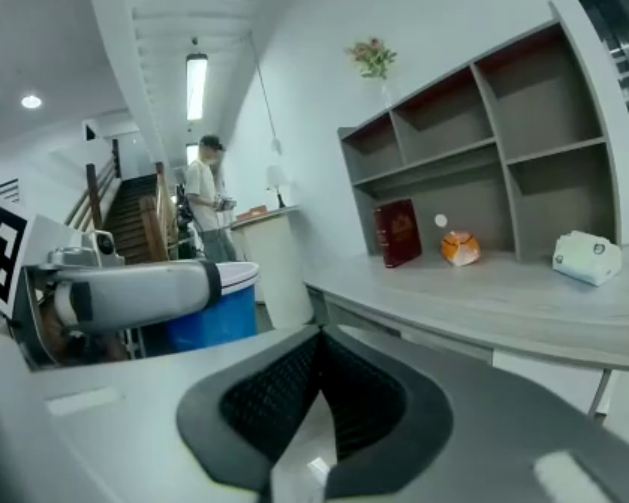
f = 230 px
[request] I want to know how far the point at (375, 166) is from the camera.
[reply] 96.7 cm
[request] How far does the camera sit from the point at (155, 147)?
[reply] 301.4 cm
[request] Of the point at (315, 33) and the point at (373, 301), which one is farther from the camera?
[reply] The point at (315, 33)
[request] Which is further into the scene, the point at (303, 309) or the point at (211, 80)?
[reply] The point at (211, 80)
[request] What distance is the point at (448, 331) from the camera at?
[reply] 38.9 cm
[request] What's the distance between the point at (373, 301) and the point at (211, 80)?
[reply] 309.9 cm
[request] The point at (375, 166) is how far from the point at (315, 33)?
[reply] 91.8 cm
